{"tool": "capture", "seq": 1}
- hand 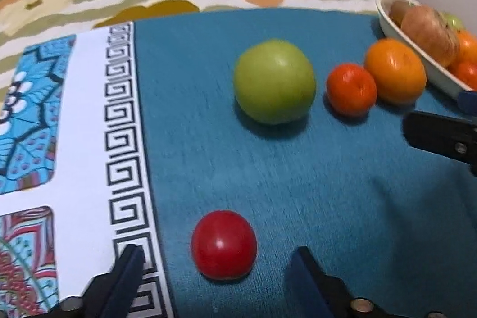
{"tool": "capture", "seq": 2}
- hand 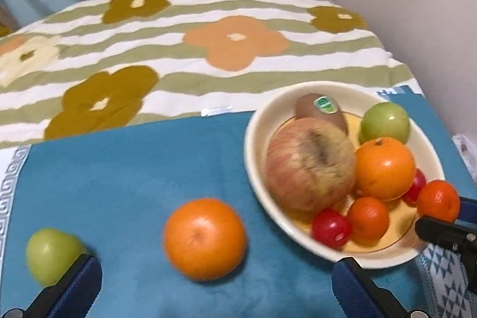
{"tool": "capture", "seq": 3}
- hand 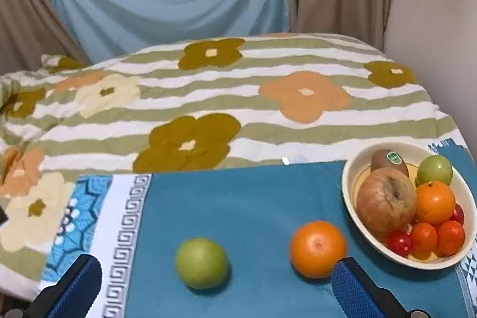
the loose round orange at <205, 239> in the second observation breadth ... 2.2 in
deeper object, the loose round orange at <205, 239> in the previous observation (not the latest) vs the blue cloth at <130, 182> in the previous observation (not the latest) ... the blue cloth
